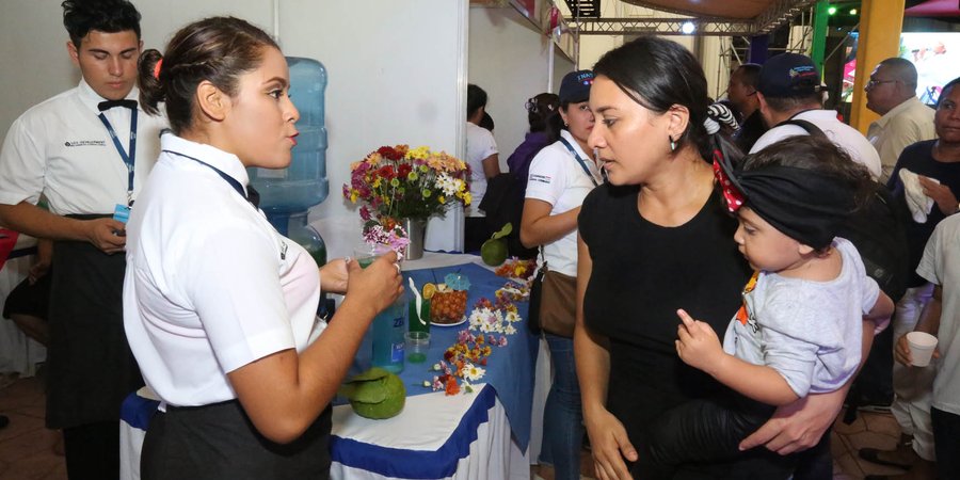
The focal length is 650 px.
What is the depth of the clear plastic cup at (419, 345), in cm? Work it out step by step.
Opposite edges: (417, 331), (417, 363)
Real size: about 10.8 cm
Size in the image = 363 - 331 = 32 px
Depth = focal length * real size / size in the image = 650 * 10.8 / 32 = 219.4 cm
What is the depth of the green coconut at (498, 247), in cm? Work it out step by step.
Opposite edges: (503, 225), (496, 267)
Real size: about 21.7 cm
Size in the image = sqrt((503 - 496)^2 + (267 - 225)^2) = 43 px
Depth = focal length * real size / size in the image = 650 * 21.7 / 43 = 328.0 cm
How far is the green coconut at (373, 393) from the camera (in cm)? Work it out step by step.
Opposite edges: (339, 393), (406, 393)
Real size: about 17.4 cm
Size in the image = 406 - 339 = 67 px
Depth = focal length * real size / size in the image = 650 * 17.4 / 67 = 168.8 cm
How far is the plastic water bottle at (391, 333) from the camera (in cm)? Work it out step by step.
Opposite edges: (402, 293), (396, 374)
Real size: about 24.7 cm
Size in the image = sqrt((402 - 396)^2 + (374 - 293)^2) = 81 px
Depth = focal length * real size / size in the image = 650 * 24.7 / 81 = 198.2 cm
